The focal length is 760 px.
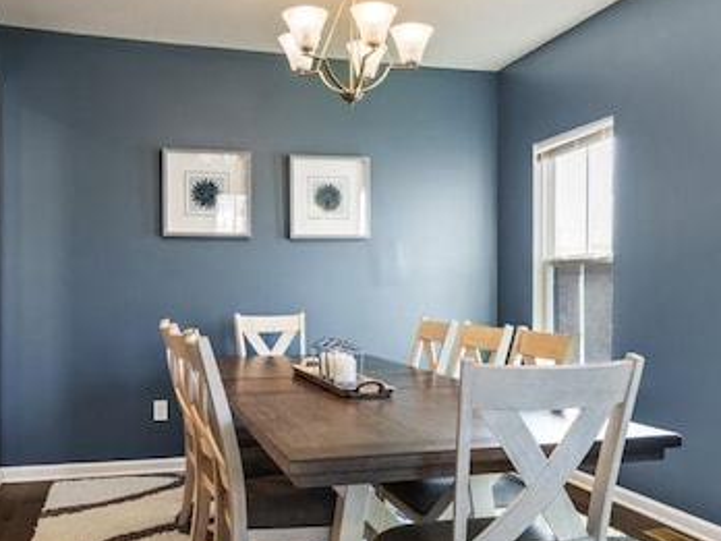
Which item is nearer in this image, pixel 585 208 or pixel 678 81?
pixel 678 81

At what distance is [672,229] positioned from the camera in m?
3.56

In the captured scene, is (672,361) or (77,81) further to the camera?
(77,81)

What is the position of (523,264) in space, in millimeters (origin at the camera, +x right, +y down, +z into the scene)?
(1047, -36, 4914)

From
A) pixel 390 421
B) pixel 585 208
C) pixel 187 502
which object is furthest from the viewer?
pixel 585 208

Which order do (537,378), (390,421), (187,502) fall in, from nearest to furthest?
(537,378) → (390,421) → (187,502)

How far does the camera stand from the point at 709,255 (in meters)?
3.33

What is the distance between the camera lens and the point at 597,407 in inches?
62.8

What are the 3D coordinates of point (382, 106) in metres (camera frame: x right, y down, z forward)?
(0.14, -1.06, 5.01)

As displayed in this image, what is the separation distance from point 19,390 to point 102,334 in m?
0.55

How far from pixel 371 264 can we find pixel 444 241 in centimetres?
53

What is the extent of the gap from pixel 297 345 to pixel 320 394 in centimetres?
227

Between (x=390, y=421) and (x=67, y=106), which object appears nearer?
(x=390, y=421)

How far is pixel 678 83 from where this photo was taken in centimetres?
356

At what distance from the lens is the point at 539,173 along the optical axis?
15.7 feet

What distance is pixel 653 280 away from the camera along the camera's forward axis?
12.1ft

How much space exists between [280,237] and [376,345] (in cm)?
93

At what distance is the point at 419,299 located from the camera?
199 inches

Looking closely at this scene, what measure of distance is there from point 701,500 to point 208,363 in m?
2.40

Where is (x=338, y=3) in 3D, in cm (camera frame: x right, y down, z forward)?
(-11, -138, 403)

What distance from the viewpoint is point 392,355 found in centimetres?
499

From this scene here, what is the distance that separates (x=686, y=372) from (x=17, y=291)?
357cm

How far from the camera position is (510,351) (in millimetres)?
2932
